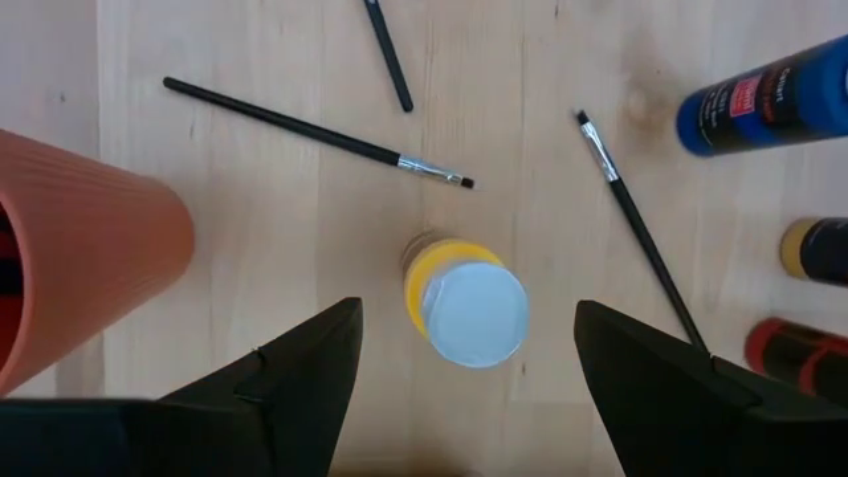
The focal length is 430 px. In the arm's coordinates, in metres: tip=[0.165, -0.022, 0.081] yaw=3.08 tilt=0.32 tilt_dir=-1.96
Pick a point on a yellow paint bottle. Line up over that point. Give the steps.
Yellow paint bottle: at (463, 304)
Spot straight below the gripper: (467, 317)
Error right in the image ≈ -0.002 m
Error up in the image ≈ 0.004 m
Image right, in the arm's axes = (cos(yaw), sin(yaw)) = (cos(3.08), sin(3.08)) = (-0.998, 0.062)
Image up, in the arm's axes = (-sin(yaw), cos(yaw)) = (-0.062, -0.998)
Move = error right * image right + error up * image up = -0.002 * (-0.998, 0.062) + 0.004 * (-0.062, -0.998) = (0.002, -0.004) m
Target = tip + move = (0.165, -0.022) + (0.002, -0.004) = (0.167, -0.026) m
Length of the move = sqrt(0.002^2 + (-0.004)^2) = 0.004 m
Lined up to begin with (within 0.02 m)? 0.004 < 0.02, so yes
